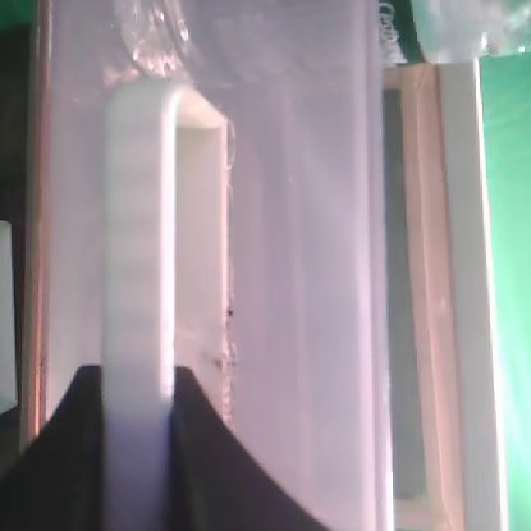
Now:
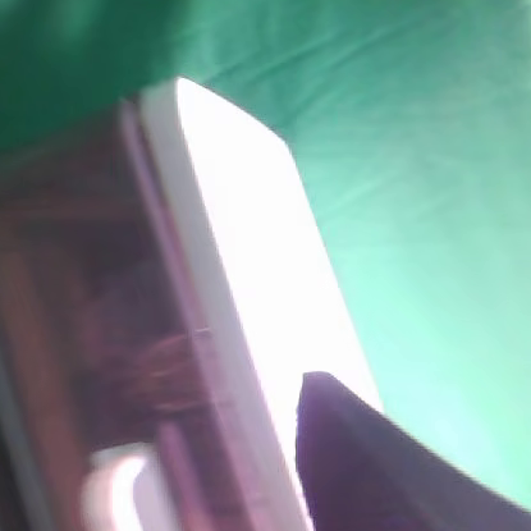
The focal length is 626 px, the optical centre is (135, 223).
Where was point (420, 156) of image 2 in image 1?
out of view
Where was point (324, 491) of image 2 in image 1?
on the gripper
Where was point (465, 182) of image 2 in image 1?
out of view
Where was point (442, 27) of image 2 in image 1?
out of view
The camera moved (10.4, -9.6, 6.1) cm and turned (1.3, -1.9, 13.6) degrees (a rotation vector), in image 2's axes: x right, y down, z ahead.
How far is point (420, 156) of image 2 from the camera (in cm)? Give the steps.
Match in image 1: out of view, so can't triangulate
Depth ~ 35.3 cm
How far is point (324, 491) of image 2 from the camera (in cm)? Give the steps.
Match in image 1: it moves with the camera, so can't triangulate
Depth ~ 9.3 cm
